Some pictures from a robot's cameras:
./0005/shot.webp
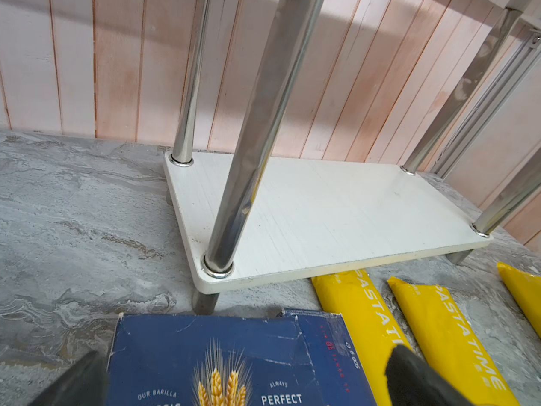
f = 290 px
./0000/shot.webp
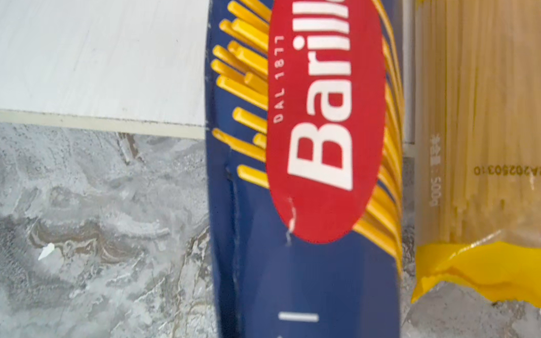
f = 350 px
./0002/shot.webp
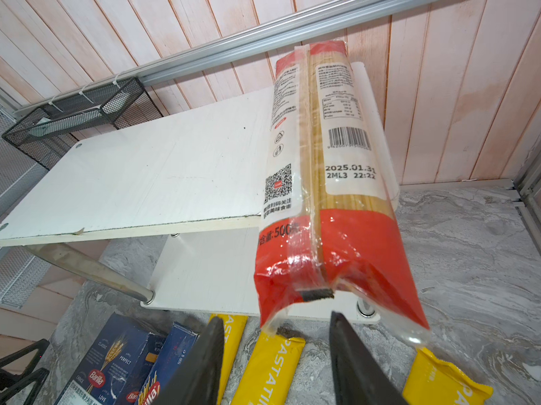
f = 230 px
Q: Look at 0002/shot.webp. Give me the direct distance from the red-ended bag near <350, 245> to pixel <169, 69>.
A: ~48.5 centimeters
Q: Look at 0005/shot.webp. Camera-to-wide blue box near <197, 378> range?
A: ~17.8 centimeters
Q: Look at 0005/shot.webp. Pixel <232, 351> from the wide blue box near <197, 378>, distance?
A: ~2.8 centimeters
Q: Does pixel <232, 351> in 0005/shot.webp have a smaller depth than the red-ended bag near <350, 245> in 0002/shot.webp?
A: no
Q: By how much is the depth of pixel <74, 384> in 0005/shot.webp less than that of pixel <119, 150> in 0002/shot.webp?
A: 27.0 centimeters
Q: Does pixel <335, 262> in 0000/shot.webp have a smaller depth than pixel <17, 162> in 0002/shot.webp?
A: yes
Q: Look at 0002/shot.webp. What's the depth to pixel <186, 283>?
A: ~51.6 centimeters
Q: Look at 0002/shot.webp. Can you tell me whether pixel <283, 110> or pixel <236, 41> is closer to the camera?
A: pixel <283, 110>
